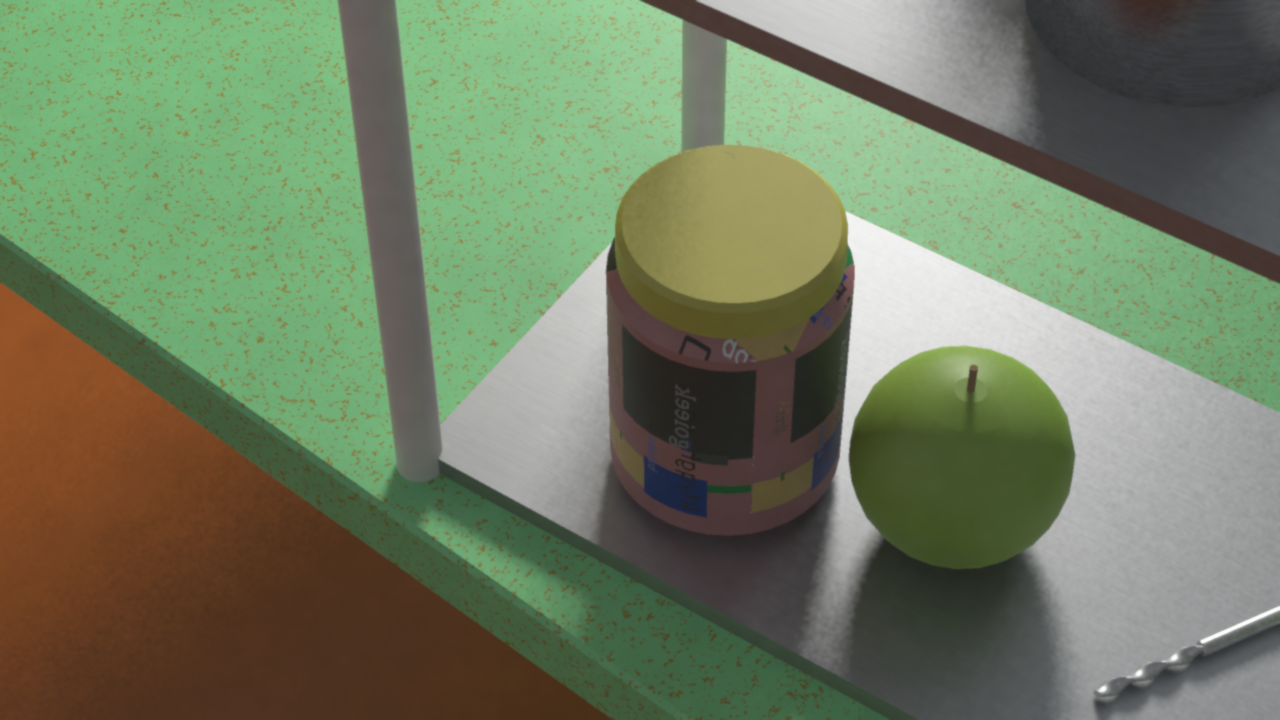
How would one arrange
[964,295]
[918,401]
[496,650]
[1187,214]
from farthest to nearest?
[496,650]
[964,295]
[918,401]
[1187,214]

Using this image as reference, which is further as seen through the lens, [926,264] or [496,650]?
[496,650]

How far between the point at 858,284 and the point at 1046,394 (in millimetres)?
120

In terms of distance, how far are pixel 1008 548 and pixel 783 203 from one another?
0.12m

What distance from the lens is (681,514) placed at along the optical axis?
78.1 centimetres

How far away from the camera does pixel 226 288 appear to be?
34.37 inches

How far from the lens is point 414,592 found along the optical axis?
153.2 centimetres

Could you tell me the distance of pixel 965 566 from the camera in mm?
763

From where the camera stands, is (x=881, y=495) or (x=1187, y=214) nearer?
(x=1187, y=214)

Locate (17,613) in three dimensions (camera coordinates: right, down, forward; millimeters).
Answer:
(-376, 153, 1524)

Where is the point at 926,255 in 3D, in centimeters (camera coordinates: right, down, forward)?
(9.9, -3.6, 87.0)

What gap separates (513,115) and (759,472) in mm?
224

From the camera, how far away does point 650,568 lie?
2.571 ft

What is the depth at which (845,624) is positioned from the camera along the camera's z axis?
76.9 centimetres

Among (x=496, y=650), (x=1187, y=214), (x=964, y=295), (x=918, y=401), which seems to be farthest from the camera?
(x=496, y=650)

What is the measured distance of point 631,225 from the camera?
28.76 inches

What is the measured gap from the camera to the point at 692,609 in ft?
2.56

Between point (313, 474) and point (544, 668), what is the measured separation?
102mm

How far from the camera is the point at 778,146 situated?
0.92m

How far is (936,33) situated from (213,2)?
45.3 centimetres

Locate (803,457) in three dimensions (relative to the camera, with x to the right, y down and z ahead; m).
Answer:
(0.050, 0.030, 0.767)

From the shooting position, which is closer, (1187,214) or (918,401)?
(1187,214)

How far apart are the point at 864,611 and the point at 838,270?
11.4 cm
